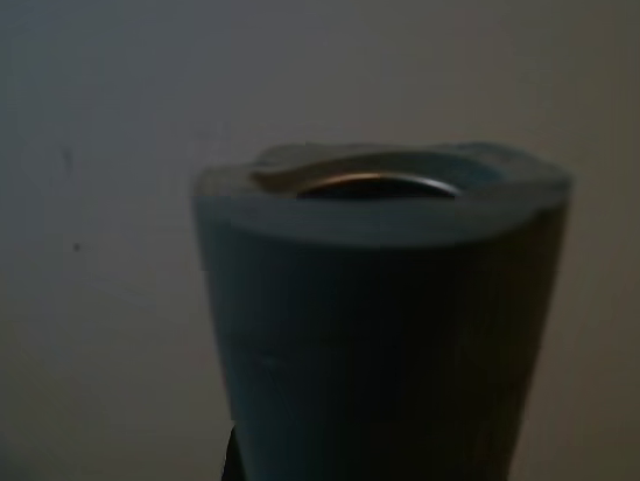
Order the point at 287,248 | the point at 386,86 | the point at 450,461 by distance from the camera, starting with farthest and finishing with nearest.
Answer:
the point at 386,86
the point at 287,248
the point at 450,461

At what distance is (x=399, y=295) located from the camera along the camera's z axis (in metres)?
0.112

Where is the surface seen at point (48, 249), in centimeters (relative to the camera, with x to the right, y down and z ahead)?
(-26.8, 0.9, 45.6)

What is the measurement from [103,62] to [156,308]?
0.224m

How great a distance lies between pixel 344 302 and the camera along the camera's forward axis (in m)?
0.106

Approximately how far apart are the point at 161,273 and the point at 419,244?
354 millimetres

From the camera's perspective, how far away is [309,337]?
10.2 cm

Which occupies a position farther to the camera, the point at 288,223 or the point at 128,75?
the point at 128,75

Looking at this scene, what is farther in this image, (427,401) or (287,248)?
(287,248)

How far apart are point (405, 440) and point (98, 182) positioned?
397mm

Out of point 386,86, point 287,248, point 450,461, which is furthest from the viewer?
point 386,86

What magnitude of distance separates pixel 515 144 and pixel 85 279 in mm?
402

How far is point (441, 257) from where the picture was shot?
142 mm

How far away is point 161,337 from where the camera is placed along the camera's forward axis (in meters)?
0.467

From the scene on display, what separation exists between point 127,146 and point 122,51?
73 millimetres

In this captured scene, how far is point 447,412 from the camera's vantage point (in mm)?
96

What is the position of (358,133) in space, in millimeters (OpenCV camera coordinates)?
(27, -75, 332)

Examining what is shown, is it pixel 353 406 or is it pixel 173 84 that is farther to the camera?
pixel 173 84

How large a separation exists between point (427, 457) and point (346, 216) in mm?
65

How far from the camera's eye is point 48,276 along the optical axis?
0.471 metres

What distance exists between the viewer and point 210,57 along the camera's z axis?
0.338 meters

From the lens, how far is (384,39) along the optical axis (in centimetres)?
30.8

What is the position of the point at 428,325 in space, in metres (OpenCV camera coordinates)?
(0.026, 0.021, 0.116)
